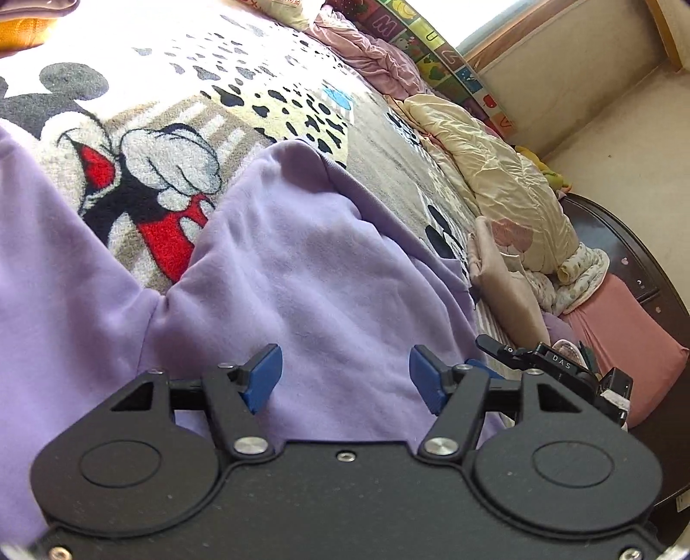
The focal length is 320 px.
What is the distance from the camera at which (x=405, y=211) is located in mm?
477

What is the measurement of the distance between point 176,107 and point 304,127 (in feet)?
0.611

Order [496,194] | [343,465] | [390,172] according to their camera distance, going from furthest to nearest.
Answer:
[496,194] > [390,172] > [343,465]

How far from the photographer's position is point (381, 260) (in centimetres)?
29.3

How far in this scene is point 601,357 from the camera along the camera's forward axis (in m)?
0.799

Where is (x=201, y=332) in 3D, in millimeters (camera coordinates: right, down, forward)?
(-62, 24, 127)

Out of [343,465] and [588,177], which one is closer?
[343,465]

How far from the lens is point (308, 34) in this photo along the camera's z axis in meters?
0.915

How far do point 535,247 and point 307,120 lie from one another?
84.7 cm

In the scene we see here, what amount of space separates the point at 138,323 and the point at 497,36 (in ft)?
6.513

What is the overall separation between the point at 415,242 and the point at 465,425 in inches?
12.50

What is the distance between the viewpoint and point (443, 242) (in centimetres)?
51.8

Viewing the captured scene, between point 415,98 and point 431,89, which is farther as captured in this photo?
point 431,89

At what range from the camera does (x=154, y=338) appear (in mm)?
117

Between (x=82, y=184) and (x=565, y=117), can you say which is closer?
(x=82, y=184)

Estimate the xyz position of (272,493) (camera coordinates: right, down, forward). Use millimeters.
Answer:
(-14, 40, 49)

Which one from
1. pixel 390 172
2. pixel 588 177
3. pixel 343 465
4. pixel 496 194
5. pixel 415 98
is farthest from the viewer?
pixel 588 177

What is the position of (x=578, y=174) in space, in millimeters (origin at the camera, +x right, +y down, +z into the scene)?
(1350, -601, 1446)

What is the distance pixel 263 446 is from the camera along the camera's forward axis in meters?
0.061

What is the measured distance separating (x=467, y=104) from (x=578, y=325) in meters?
1.318

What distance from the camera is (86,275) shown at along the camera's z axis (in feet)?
0.341

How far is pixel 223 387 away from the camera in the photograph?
0.086 metres

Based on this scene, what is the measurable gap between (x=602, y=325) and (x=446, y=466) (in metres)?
1.196
